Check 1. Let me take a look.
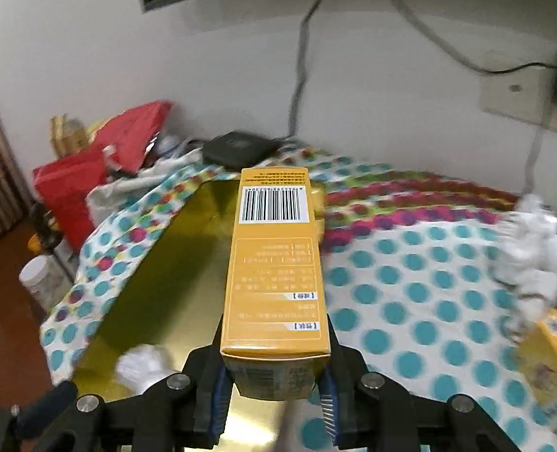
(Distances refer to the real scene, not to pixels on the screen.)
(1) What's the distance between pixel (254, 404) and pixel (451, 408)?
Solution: 16.8 cm
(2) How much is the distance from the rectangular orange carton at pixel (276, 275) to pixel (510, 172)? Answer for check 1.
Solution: 43.7 cm
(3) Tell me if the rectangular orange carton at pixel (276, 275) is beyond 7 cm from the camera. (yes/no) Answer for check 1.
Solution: yes
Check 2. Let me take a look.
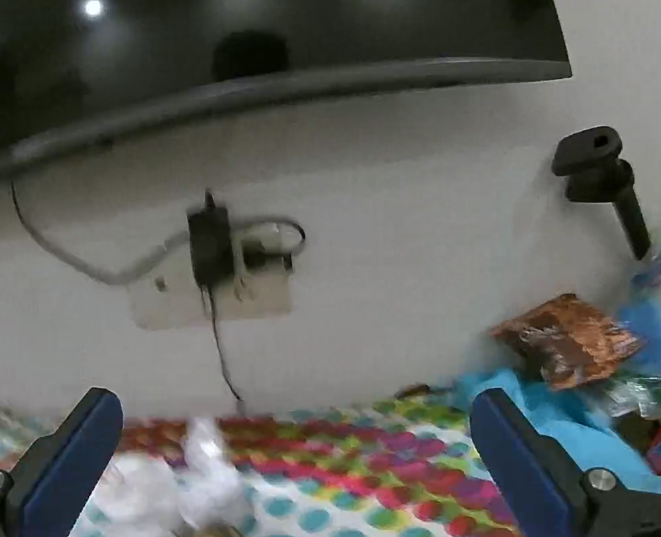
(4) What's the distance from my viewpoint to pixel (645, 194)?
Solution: 39.4 cm
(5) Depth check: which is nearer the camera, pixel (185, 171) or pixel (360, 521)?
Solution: pixel (360, 521)
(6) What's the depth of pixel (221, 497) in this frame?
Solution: 24.4 cm
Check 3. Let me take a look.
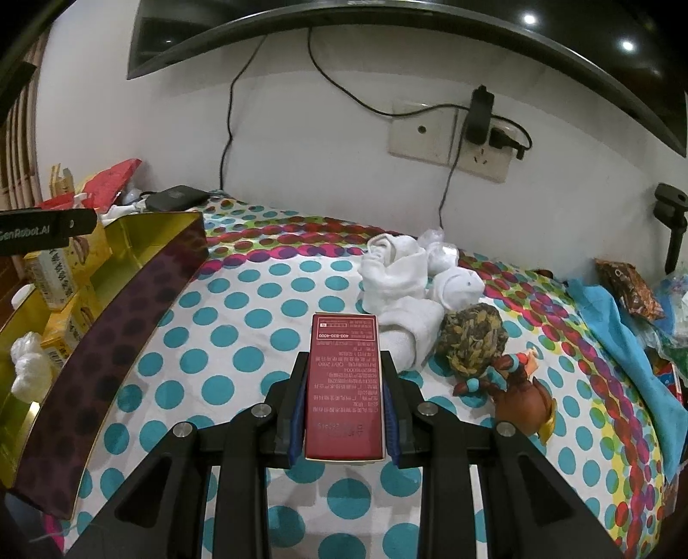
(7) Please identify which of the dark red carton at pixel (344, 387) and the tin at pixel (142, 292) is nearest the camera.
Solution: the dark red carton
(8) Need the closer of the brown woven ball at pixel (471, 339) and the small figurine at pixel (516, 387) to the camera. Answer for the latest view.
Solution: the small figurine
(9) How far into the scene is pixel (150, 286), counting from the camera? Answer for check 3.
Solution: 18.0 cm
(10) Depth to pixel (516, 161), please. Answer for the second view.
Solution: 38.5 cm
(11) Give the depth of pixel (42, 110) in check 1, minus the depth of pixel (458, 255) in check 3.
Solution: 71.4 cm
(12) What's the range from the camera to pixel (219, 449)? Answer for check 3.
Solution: 6.3 cm
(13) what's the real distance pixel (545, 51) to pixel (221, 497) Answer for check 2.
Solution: 42.2 cm
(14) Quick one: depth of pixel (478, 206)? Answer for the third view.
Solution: 32.8 cm
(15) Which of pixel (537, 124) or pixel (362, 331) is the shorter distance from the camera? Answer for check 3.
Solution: pixel (362, 331)
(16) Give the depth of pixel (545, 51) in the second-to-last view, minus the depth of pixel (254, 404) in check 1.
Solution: 8.1 cm
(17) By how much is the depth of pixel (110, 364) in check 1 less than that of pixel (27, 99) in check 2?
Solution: 5.7 cm
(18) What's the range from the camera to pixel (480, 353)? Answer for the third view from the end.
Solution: 19.6 cm
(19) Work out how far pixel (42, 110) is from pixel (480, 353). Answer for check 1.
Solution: 155.1 cm
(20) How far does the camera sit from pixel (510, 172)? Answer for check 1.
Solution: 35.1 cm
